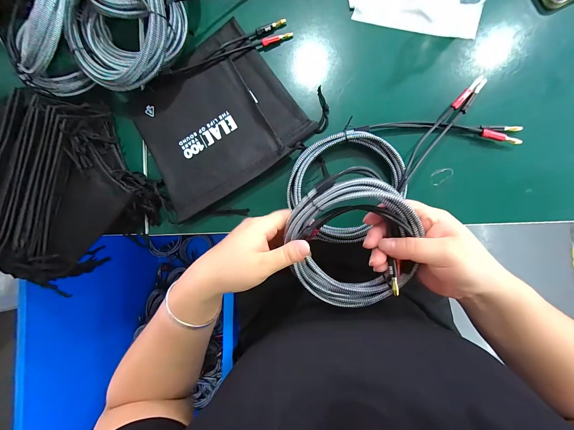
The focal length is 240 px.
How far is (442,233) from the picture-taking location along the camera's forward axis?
23.1cm

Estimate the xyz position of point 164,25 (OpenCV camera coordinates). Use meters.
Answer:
(-0.159, -0.245, 0.312)

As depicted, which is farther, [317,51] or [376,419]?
[317,51]

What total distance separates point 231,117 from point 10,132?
287 millimetres

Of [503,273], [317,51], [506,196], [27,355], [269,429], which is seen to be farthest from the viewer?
[27,355]

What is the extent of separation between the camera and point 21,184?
0.316 meters

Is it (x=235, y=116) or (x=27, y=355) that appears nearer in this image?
(x=235, y=116)

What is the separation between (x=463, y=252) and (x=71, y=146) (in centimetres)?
49.2

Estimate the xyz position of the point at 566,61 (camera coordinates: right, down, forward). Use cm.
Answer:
(33.7, -18.6, 29.2)

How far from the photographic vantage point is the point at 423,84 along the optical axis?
318 mm

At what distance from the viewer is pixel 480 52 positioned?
0.991ft

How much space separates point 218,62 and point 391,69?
0.797 feet

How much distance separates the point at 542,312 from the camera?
9.12 inches

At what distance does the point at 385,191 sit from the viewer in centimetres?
23.1

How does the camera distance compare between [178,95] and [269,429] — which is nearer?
[269,429]

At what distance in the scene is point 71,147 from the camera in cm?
33.6

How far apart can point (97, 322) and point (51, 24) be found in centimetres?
88.9

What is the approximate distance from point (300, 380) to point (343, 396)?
0.033m

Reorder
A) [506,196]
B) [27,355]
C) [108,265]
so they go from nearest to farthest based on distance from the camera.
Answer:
[506,196] → [27,355] → [108,265]

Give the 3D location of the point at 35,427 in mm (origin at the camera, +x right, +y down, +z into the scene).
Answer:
(-720, 610, 691)

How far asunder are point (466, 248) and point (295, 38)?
1.125ft

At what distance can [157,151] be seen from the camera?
0.365 m

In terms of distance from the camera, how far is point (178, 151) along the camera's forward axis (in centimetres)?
36.1
